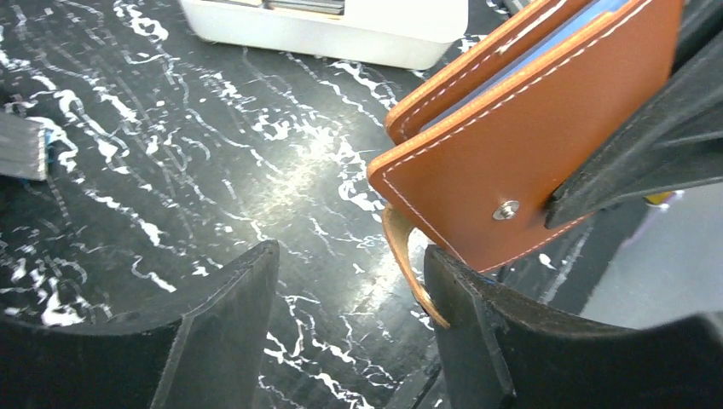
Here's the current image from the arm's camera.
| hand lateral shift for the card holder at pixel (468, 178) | right by 3.3cm |
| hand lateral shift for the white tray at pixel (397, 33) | right by 5.2cm |
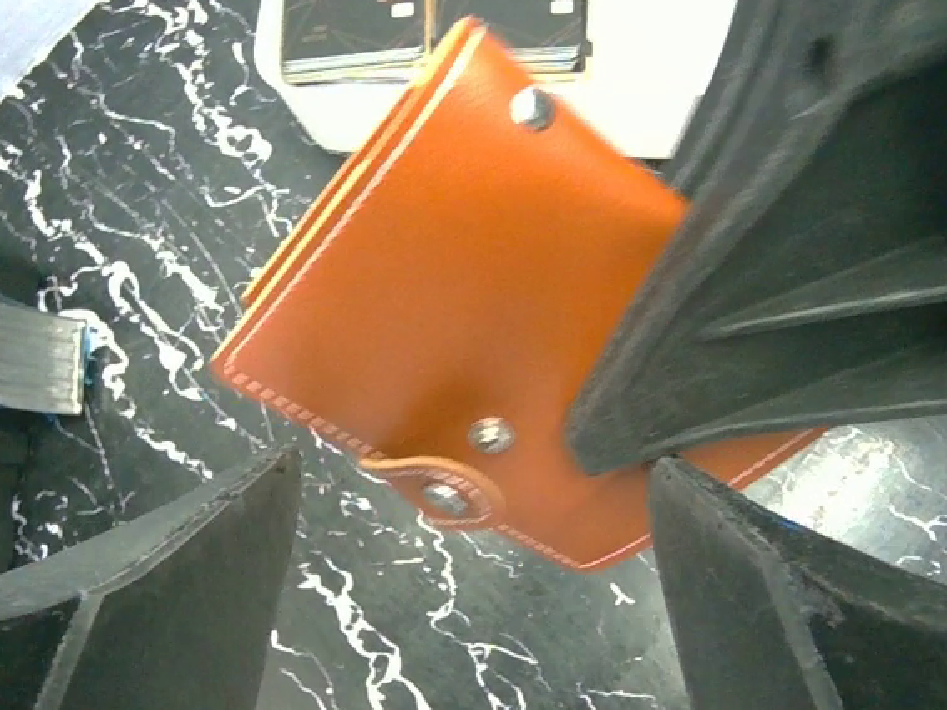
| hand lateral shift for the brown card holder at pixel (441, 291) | left by 0.4cm |
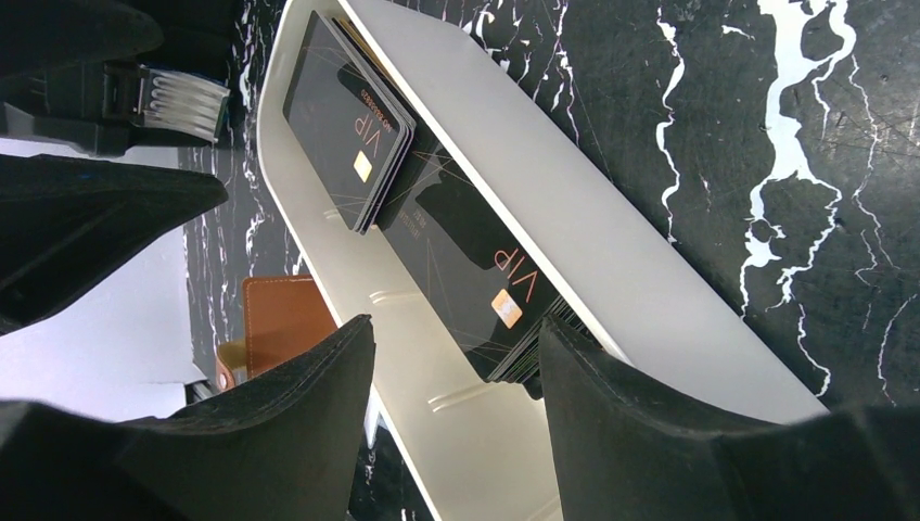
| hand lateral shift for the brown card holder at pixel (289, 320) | left by 11.1cm |
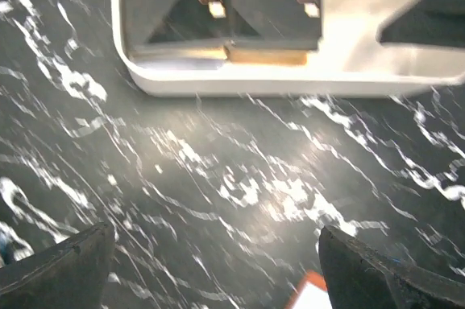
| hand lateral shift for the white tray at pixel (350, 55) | right by 15.0cm |
